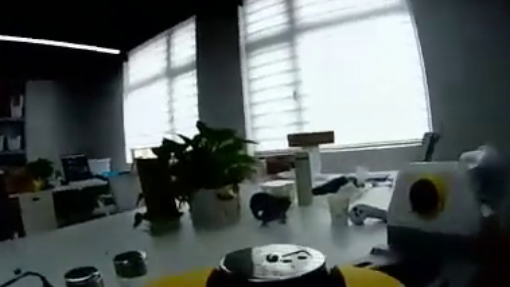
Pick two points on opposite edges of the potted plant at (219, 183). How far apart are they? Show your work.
Physical size ≈ 33.1 cm
Edge pixels: (195, 135), (237, 218)
Size in the image = √((237 - 195)² + (218 - 135)²) = 93 px
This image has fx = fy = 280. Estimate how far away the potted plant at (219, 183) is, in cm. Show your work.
Depth = focal length · physical size / size in the image = 280 · 33.1 / 93 = 99.7 cm
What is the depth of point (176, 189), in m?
0.964
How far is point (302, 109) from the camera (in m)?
2.547
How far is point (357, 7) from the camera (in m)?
2.207
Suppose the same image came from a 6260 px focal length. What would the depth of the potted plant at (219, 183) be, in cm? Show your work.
Depth = focal length · physical size / size in the image = 6260 · 33.1 / 93 = 2228.0 cm
